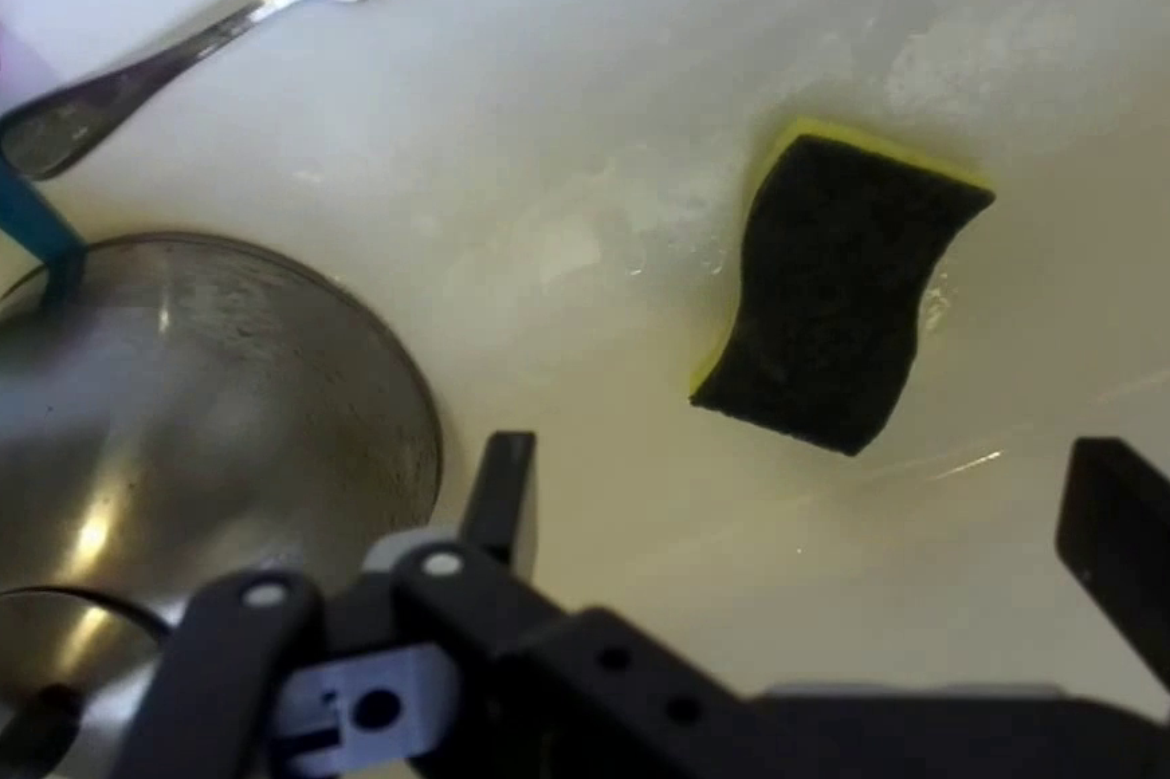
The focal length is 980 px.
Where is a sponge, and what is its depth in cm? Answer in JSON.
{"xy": [863, 208], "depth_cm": 32.9}
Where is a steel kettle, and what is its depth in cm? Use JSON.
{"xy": [171, 432], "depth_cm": 30.7}
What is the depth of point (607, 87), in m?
0.330
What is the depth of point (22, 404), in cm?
30.3
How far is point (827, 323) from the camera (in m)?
0.353
